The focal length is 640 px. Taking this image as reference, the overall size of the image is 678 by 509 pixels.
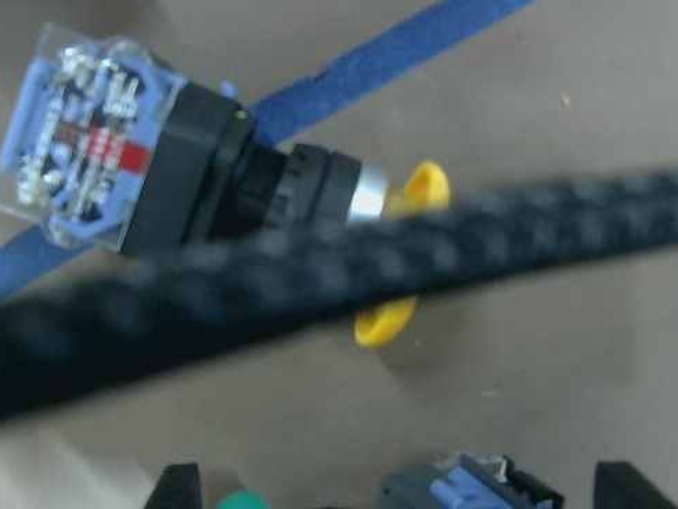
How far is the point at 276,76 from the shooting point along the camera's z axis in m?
0.138

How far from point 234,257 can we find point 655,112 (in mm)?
105

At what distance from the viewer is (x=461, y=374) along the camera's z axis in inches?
6.14

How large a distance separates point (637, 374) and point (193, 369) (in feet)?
0.361

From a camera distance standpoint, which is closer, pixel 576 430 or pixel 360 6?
pixel 360 6

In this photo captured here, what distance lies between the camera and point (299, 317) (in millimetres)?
128

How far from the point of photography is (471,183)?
0.148 meters

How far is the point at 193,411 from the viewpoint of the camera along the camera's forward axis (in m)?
0.148

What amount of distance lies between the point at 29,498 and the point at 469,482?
9.9 cm

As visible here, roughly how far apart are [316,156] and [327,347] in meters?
0.052

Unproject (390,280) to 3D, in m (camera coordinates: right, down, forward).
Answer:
(0.010, 0.005, 0.122)

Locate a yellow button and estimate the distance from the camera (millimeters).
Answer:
(158, 174), 109 millimeters

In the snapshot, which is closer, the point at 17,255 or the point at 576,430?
the point at 17,255

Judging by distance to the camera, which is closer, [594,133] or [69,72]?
[69,72]

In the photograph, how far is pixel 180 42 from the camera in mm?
134

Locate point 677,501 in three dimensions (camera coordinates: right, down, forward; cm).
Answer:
(9.0, 6.6, 17.1)

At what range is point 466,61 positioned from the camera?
0.143 m

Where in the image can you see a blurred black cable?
[476, 235]

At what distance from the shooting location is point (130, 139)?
0.354 ft
